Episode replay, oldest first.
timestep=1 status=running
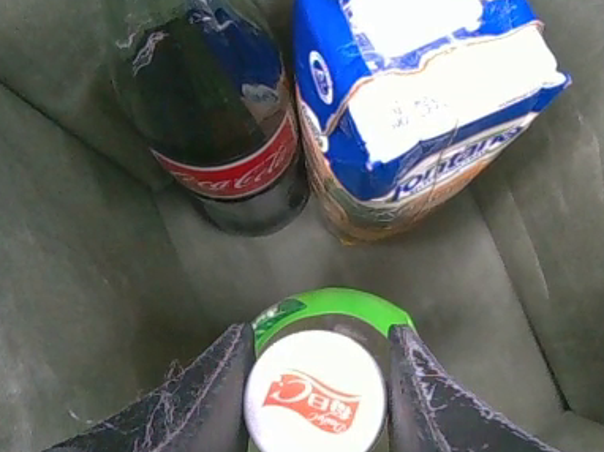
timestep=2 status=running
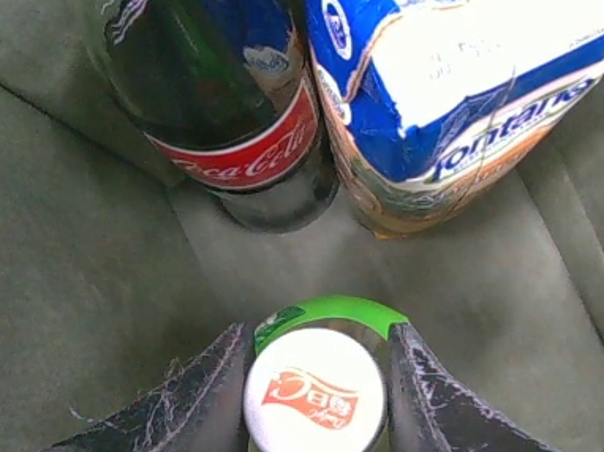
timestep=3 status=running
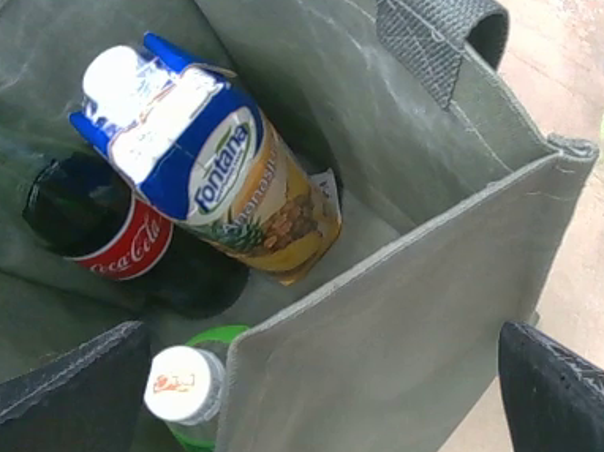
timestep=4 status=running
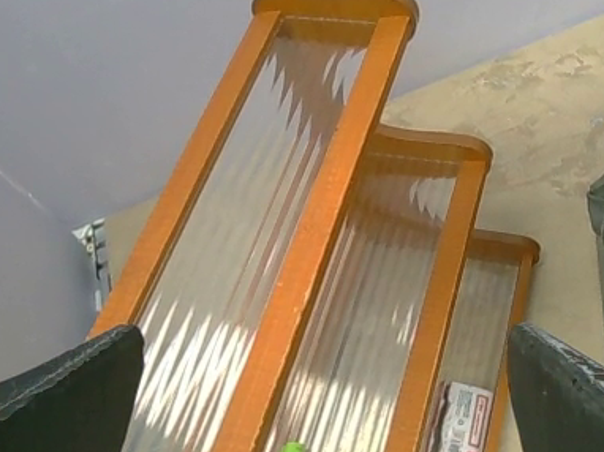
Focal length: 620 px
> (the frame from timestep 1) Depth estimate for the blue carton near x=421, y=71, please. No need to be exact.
approx. 16 cm
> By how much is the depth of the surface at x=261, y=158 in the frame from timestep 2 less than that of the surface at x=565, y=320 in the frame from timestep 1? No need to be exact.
11 cm
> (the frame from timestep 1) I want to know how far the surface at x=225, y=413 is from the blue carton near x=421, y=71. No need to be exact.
approx. 11 cm
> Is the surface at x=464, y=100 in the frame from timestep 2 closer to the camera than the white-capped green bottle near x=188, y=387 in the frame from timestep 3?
yes
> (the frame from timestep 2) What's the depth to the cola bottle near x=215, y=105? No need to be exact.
approx. 17 cm
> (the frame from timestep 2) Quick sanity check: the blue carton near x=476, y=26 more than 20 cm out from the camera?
no
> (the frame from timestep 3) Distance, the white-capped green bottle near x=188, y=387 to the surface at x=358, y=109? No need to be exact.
approx. 16 cm
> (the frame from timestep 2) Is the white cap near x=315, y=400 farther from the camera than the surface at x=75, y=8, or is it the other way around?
the surface at x=75, y=8
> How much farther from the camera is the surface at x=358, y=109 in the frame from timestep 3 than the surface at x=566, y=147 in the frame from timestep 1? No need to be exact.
5 cm
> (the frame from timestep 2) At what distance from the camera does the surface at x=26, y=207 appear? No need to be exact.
approx. 17 cm
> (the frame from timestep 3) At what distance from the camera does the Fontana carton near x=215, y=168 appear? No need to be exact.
approx. 31 cm
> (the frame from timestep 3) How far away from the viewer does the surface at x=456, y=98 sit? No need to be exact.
approx. 19 cm
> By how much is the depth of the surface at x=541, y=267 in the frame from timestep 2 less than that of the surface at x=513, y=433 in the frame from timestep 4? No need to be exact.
16 cm
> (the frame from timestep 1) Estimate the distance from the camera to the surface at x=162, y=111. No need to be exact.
approx. 20 cm
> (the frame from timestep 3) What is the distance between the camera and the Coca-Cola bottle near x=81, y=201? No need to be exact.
approx. 33 cm
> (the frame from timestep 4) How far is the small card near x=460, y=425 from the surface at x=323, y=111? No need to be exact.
approx. 29 cm
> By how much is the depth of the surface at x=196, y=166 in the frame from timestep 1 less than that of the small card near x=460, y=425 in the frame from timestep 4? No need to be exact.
27 cm
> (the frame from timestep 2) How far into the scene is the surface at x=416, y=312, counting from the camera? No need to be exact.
approx. 34 cm
